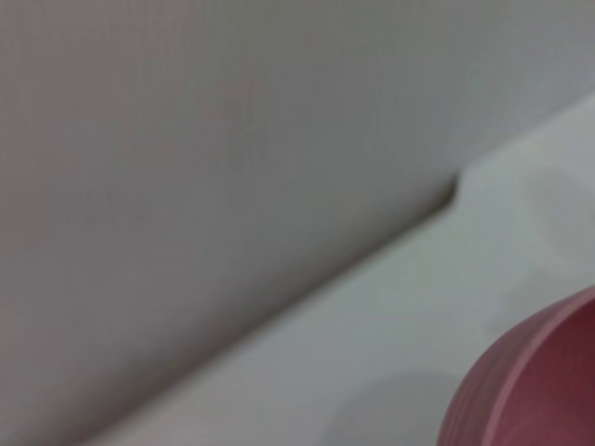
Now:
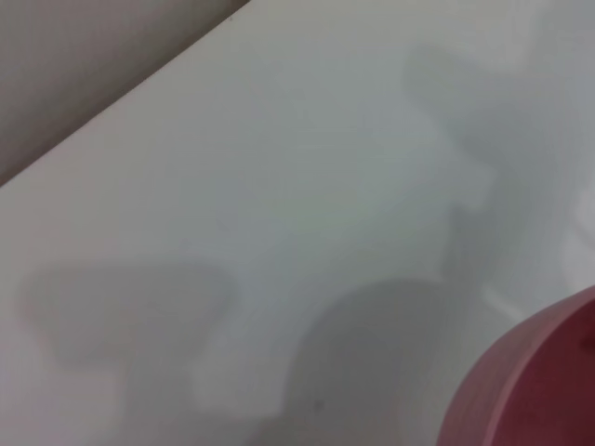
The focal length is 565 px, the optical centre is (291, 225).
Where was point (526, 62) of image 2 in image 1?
out of view
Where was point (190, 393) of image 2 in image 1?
out of view
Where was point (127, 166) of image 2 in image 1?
[338, 353]
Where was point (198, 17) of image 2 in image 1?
[399, 227]
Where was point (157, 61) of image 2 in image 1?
[359, 262]
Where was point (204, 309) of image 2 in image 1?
out of view
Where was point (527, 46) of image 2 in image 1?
out of view
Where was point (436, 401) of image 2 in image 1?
out of view
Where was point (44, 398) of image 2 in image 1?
out of view
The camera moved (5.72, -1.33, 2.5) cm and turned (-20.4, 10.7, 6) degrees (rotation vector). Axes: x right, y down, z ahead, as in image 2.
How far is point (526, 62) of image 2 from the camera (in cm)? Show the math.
Same point in image 1: out of view, so can't triangulate
Estimated depth ≈ 38.5 cm
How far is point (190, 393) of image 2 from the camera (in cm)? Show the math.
Same point in image 1: out of view, so can't triangulate
Estimated depth ≈ 27.0 cm
